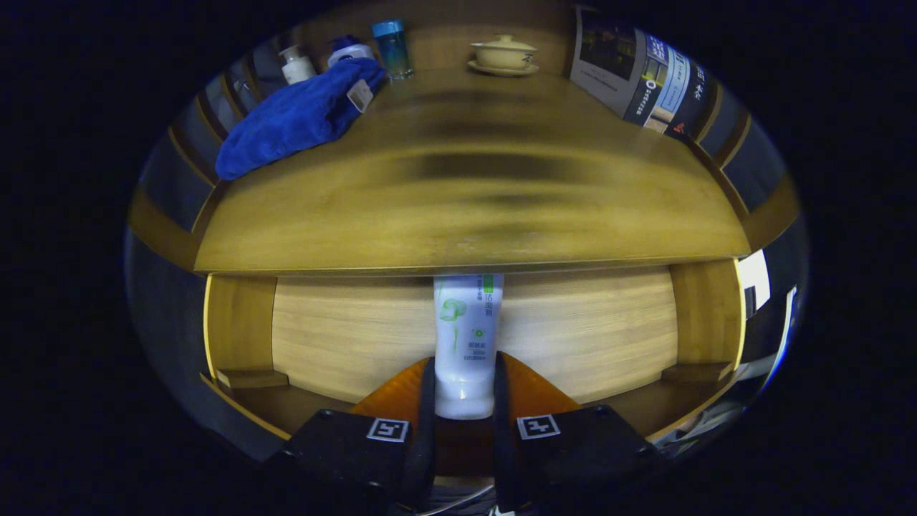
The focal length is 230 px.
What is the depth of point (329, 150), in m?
0.16
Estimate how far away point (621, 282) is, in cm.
22.9
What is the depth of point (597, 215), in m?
0.12
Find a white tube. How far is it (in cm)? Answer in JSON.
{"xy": [466, 294], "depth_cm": 12.1}
